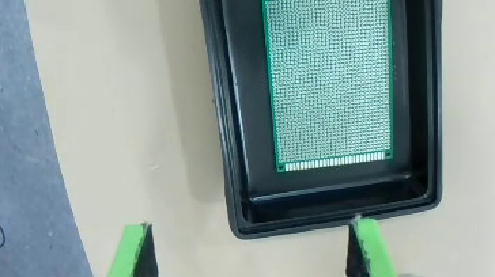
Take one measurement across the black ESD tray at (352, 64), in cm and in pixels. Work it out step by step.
Actual span ≈ 13.3 cm
Edge pixels: (214, 84), (440, 52)
Span in pixels = √((440 − 214)² + (84 − 52)²) = 228 px
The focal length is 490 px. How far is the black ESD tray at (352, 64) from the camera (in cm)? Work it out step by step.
Depth = focal length × actual span / span in pixels = 490 × 13.3 / 228 = 28.6 cm
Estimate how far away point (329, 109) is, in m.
0.31
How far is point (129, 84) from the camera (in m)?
0.30
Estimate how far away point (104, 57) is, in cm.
29.6
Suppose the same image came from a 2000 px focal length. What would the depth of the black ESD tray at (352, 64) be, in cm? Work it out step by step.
Depth = focal length × actual span / span in pixels = 2000 × 13.3 / 228 = 116.7 cm
